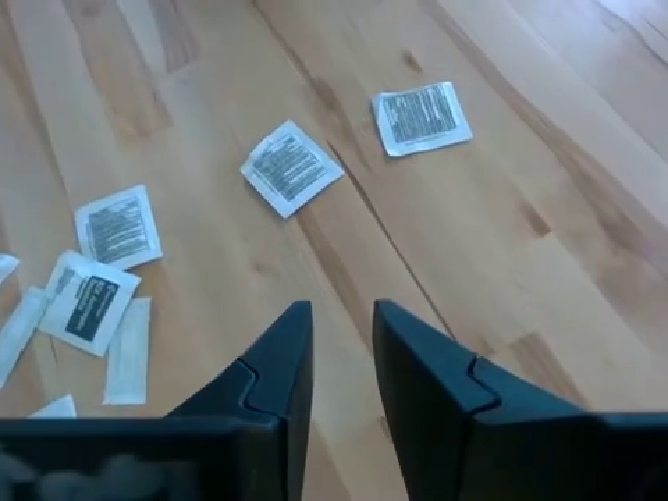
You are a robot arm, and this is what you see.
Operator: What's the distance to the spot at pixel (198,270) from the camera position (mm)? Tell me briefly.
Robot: I'd estimate 275mm.
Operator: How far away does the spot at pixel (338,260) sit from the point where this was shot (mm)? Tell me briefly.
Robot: Estimated at 274mm.
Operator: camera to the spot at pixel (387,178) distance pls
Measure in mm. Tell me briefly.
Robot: I'd say 293mm.
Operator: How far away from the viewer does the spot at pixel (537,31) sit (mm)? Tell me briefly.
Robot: It's 332mm away.
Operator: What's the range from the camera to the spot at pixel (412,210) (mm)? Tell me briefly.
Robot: The camera is 284mm from the spot at pixel (412,210).
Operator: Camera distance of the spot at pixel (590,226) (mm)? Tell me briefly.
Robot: Approximately 276mm.
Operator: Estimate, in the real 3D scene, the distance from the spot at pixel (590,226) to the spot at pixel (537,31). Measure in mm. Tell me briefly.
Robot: That's roughly 154mm.
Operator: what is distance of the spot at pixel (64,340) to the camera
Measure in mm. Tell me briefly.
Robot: Roughly 261mm from the viewpoint.
